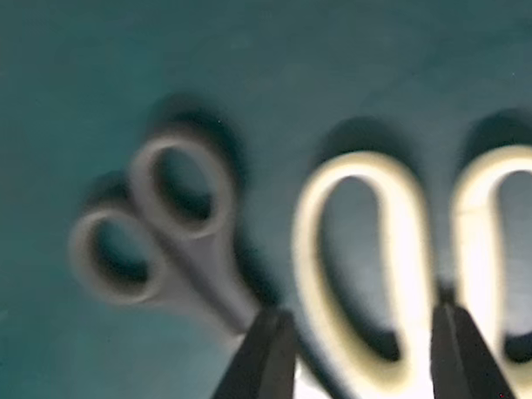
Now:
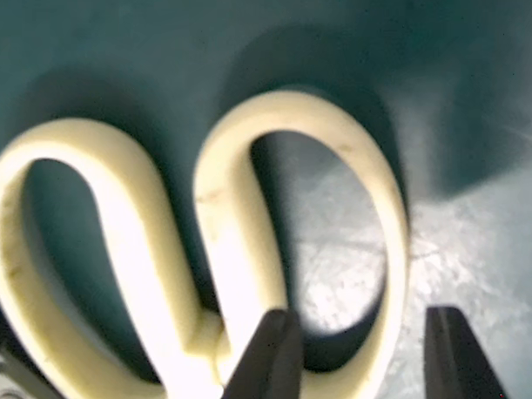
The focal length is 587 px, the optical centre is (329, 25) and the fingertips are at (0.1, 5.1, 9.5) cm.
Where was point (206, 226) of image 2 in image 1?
[461, 233]
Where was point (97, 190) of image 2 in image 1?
[390, 201]
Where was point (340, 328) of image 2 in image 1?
out of view
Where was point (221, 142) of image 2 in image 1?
[483, 174]
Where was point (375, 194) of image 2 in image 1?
out of view
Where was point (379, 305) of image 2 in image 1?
out of view
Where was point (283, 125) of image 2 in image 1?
[527, 167]
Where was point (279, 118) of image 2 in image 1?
[525, 162]
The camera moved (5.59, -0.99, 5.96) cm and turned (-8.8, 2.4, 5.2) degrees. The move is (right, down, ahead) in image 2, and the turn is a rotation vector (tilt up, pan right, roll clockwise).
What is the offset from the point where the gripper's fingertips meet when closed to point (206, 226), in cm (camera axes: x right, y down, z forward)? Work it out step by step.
Match in image 1: (461, 233)
Lens distortion: small
Corrected for the turn = (461, 233) rotated by (8.8, -2.4, -5.2) degrees = (444, 124)
Parallax in x = 444 - 206 = 238 px
Pixels from centre = 444 - 329 = 115 px
Depth = (focal length · move right - pixels from centre · move ahead) / parallax = (587 · 5.59 - 115 · 5.96) / 238 = (3281.33 - 685.4) / 238 = 2595.93 / 238 = 10.9 cm
Right of the camera ≈ -2.3 cm
Down from the camera ≈ 3.5 cm
From the fingertips = (right, down, depth) - fingertips = (-2.3, 3.5, 10.9) - (0.1, 5.1, 9.5) = (-2.4, -1.6, 1.4) cm
Would the fingertips close on that exact spot? no
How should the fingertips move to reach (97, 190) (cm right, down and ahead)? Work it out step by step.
Match in image 1: (390, 201)
Lens distortion: small
Corrected for the turn = (390, 201) rotated by (8.8, -2.4, -5.2) degrees = (375, 101)
Parallax in x = 375 - 97 = 278 px
Pixels from centre = 375 - 329 = 46 px
Depth = (focal length · move right - pixels from centre · move ahead) / parallax = (587 · 5.59 - 46 · 5.96) / 278 = (3281.33 - 274.16) / 278 = 3007.17 / 278 = 10.8 cm
Right of the camera ≈ -4.3 cm
Down from the camera ≈ 2.8 cm
From the fingertips = (right, down, depth) - fingertips = (-4.3, 2.8, 10.8) - (0.1, 5.1, 9.5) = (-4.4, -2.3, 1.3) cm
Would the fingertips close on that exact spot? no
